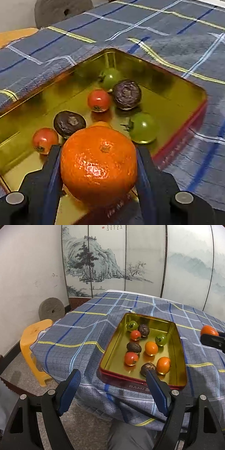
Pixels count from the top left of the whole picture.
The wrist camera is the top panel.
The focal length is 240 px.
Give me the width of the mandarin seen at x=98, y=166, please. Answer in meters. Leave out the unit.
0.038
